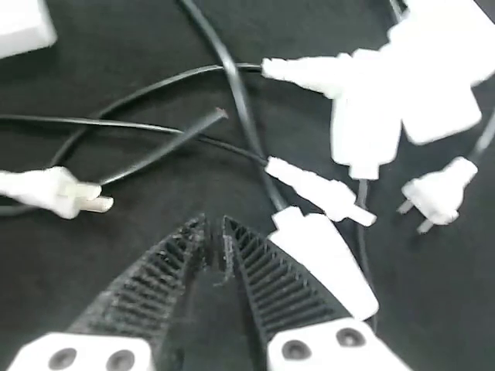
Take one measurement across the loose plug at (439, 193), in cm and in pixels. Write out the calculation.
Actual size ~ 2.5 cm
Edge pixels: (429, 173), (452, 220)
Size in pixels = sqrt((452 - 429)**2 + (220 - 173)**2) = 52 px
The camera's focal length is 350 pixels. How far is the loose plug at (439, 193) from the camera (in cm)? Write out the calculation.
Distance from the camera = focal length * actual size / size in pixels = 350 * 2.5 / 52 = 16.8 cm
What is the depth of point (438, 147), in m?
0.19
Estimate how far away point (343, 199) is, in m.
0.16
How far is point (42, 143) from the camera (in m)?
0.16
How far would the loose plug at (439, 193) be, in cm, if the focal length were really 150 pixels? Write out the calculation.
Distance from the camera = focal length * actual size / size in pixels = 150 * 2.5 / 52 = 7.2 cm
